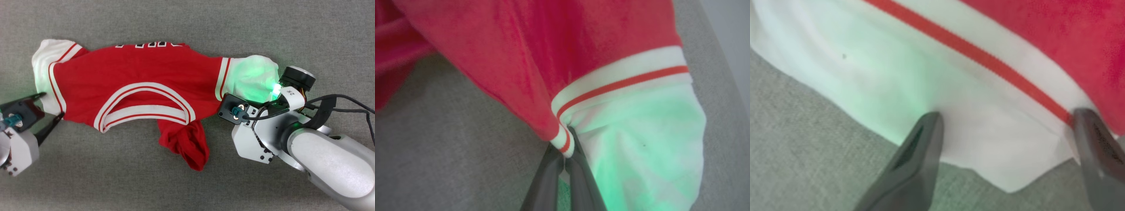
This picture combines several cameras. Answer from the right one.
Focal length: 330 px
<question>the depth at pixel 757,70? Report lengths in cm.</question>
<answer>I'd estimate 16.4 centimetres.</answer>
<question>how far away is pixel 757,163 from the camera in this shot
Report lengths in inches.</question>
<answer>Looks like 6.7 inches.</answer>
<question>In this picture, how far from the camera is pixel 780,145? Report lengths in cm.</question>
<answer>Close to 16.1 centimetres.</answer>
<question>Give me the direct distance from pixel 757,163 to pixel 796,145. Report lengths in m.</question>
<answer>Straight line: 0.028 metres.</answer>
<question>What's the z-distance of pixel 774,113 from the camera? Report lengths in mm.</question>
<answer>I'd say 161 millimetres.</answer>
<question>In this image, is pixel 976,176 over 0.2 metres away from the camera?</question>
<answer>no</answer>
